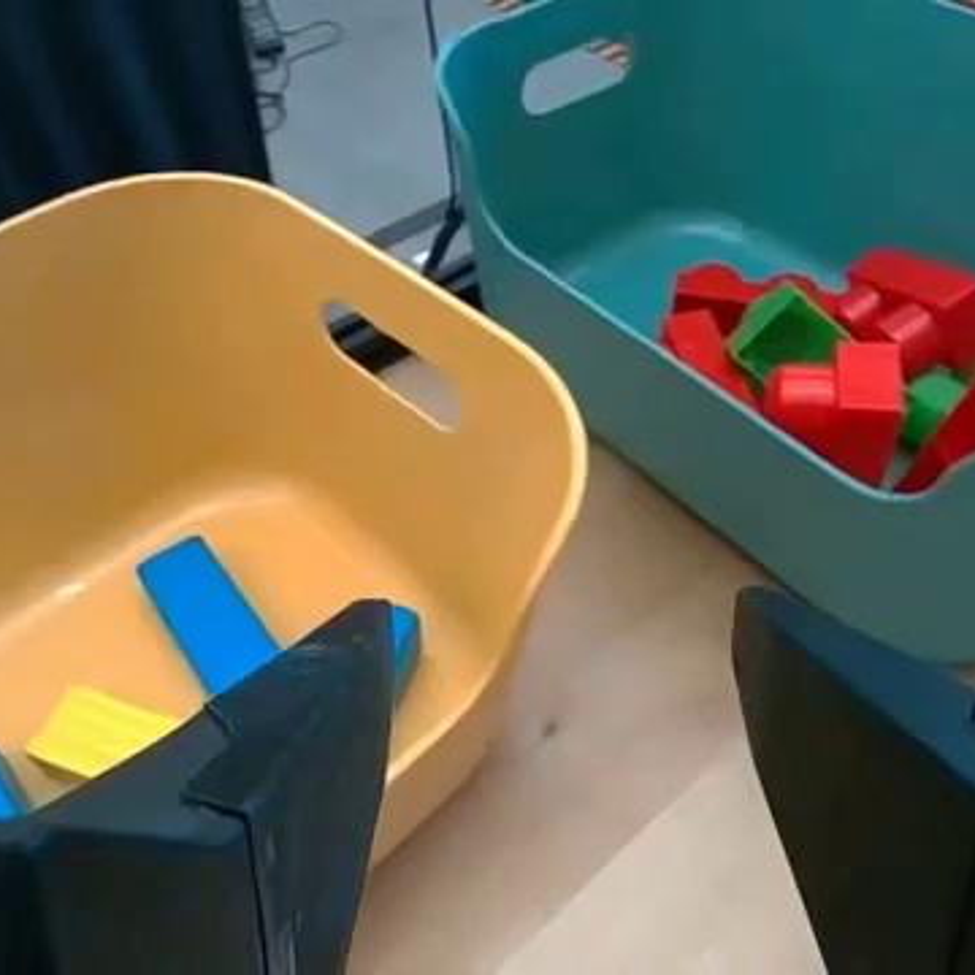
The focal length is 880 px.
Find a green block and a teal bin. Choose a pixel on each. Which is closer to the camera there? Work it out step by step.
Green block: pixel (789, 334), depth ≈ 31.2 cm
Teal bin: pixel (819, 131), depth ≈ 37.7 cm
Depths: 31.2 < 37.7
Answer: green block
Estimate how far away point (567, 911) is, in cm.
23.3
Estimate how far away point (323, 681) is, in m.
0.080
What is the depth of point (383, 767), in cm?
9.6
